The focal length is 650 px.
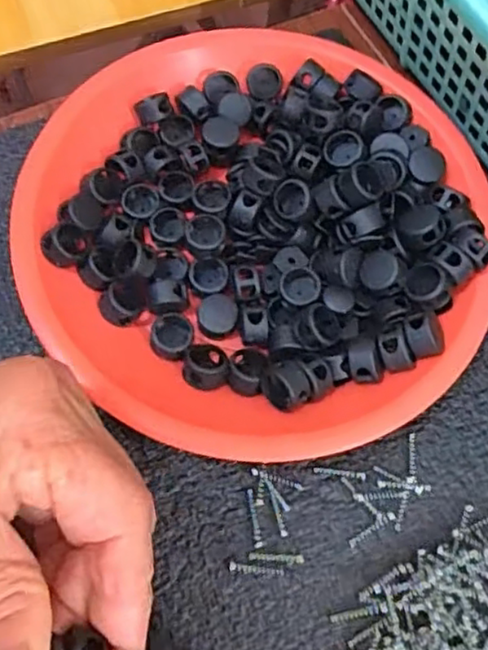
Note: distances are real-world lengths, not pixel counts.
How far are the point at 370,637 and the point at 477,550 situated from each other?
48 mm

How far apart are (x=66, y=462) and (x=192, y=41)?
211mm

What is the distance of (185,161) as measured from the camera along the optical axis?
0.284 m

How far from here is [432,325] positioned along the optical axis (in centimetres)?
24.7

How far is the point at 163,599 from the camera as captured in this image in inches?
9.49

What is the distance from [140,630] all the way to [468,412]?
5.99 inches

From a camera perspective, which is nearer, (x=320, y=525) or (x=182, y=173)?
(x=320, y=525)

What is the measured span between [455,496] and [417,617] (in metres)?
0.045

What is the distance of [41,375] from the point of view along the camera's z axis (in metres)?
0.178

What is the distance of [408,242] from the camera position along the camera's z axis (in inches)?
10.15

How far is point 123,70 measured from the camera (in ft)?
0.946

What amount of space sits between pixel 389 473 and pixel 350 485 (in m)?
0.016

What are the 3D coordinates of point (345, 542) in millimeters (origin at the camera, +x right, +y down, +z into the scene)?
(37, 78, 251)

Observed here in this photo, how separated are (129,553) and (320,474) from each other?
3.86 inches

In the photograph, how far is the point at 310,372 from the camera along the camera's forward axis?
246 millimetres

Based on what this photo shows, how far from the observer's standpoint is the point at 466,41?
0.270 m

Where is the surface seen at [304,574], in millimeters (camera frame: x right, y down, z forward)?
(22, 87, 246)

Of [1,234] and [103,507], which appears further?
[1,234]

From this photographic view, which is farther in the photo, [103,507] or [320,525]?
[320,525]

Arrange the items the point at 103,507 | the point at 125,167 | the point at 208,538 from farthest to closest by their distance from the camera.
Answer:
the point at 125,167
the point at 208,538
the point at 103,507

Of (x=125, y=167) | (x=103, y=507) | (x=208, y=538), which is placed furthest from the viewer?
(x=125, y=167)

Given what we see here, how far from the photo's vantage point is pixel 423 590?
0.241 m

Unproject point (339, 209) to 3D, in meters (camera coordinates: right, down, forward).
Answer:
(0.039, -0.047, 0.260)
